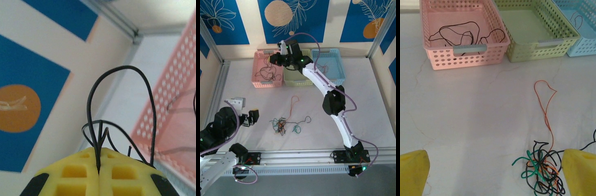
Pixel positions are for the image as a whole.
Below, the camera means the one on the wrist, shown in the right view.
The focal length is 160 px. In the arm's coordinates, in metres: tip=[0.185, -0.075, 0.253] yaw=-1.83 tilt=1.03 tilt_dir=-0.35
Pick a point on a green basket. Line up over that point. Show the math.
Green basket: at (537, 47)
Going straight down, the gripper lands at: (476, 188)
Offset right in the image ~ 0.147 m
Offset up in the image ~ 0.333 m
Image right, in the arm's axes = (cos(yaw), sin(yaw)) = (cos(-1.83), sin(-1.83)) = (-0.256, -0.967)
Image up, in the arm's axes = (-sin(yaw), cos(yaw)) = (0.967, -0.256)
Move = offset right * image right + offset up * image up = 0.147 * (-0.256, -0.967) + 0.333 * (0.967, -0.256) = (0.284, -0.227) m
Target = tip + move = (0.185, -0.075) + (0.284, -0.227) = (0.469, -0.302) m
Distance to move = sqrt(0.284**2 + (-0.227)**2) = 0.364 m
Lined up already (within 0.02 m)? 0.364 >= 0.02, so no
